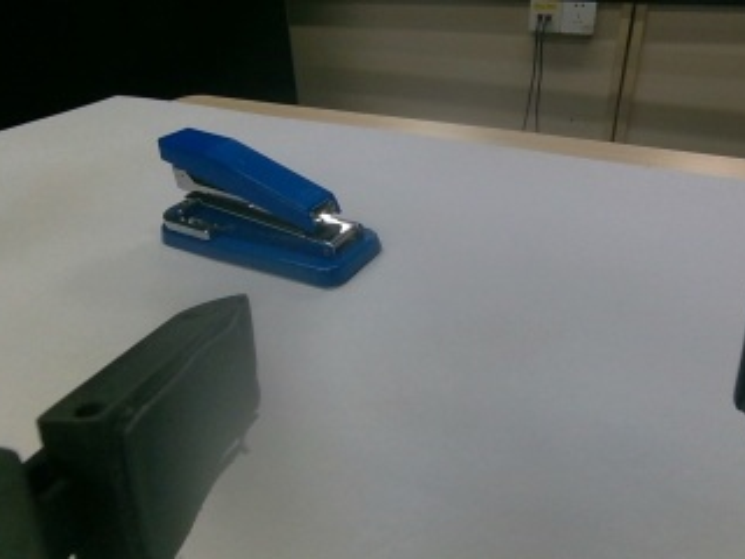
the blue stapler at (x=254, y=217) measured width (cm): 5.7
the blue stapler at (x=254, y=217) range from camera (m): 0.279
